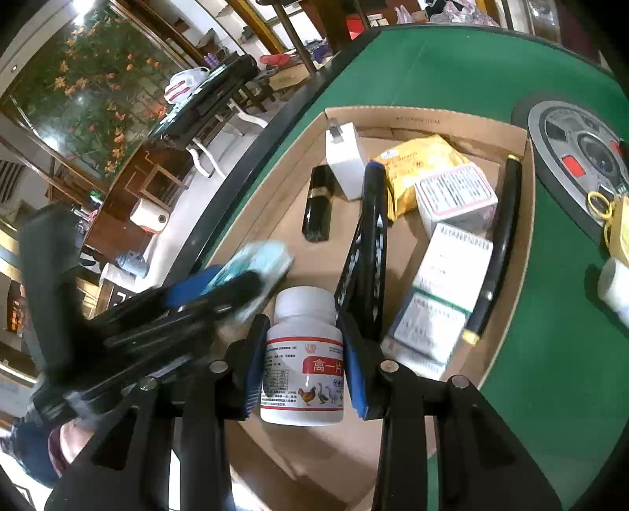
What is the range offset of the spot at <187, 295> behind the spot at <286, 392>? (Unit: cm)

9.0 cm

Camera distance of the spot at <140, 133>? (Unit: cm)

197.9 cm

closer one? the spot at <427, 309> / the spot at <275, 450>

The spot at <427, 309>

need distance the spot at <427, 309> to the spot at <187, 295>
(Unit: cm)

16.3 cm

